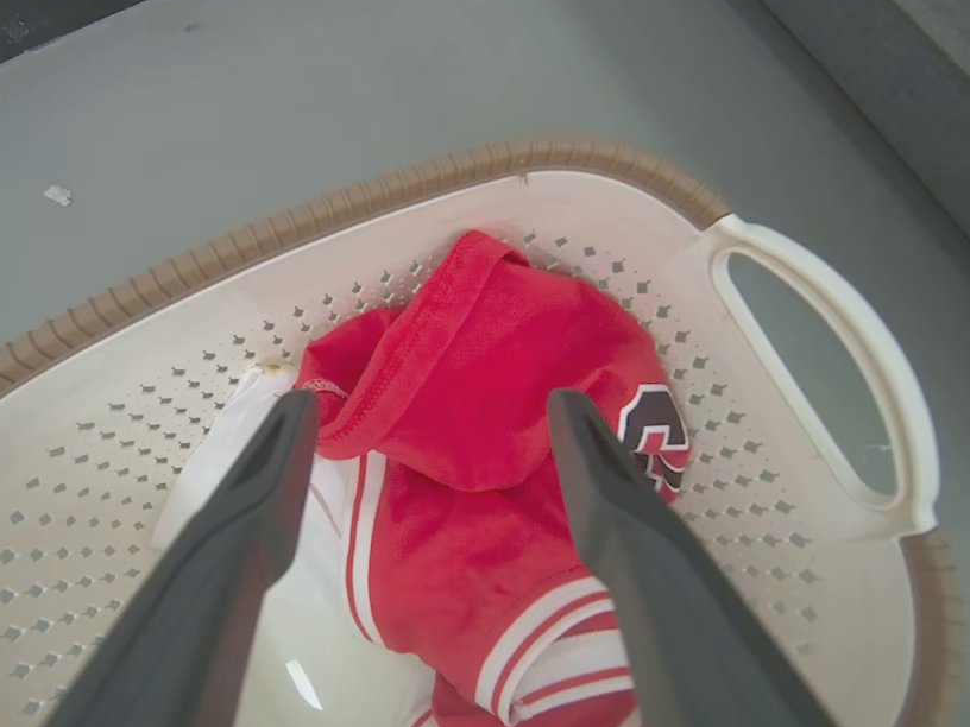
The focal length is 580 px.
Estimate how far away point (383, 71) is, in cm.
41.5
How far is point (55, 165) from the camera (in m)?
0.37
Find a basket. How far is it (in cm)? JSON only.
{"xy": [26, 473], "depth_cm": 21.8}
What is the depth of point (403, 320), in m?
0.22
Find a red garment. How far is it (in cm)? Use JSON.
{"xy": [476, 594], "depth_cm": 22.1}
